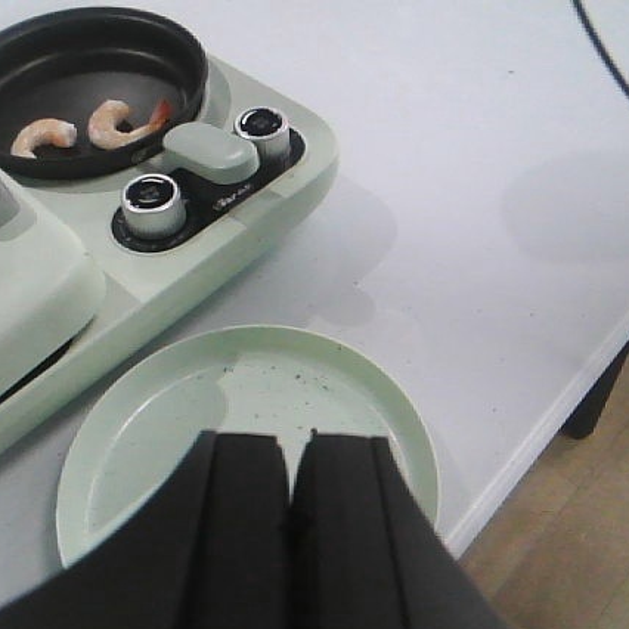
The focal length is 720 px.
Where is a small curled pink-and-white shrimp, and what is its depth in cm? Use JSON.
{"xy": [43, 136], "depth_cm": 45.4}
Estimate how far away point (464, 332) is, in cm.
42.9
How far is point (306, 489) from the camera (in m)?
0.100
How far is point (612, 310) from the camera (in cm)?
43.5
